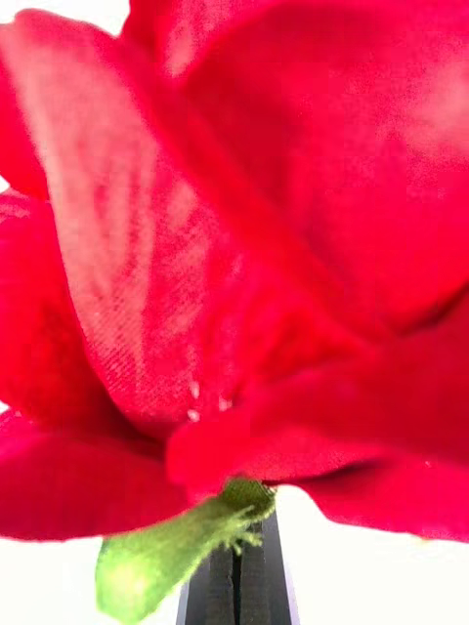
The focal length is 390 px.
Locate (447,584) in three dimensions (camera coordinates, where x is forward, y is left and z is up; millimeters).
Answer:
(268, -153, -191)

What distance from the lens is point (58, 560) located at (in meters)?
0.300

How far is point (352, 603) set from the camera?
277 millimetres

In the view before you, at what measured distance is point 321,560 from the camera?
0.277 m

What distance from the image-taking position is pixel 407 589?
0.888ft

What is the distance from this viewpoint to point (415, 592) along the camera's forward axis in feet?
0.888

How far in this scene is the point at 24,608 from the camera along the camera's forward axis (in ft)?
1.006

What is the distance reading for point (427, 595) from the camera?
0.887 ft

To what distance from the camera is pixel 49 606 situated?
0.304 m

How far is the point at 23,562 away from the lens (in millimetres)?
304
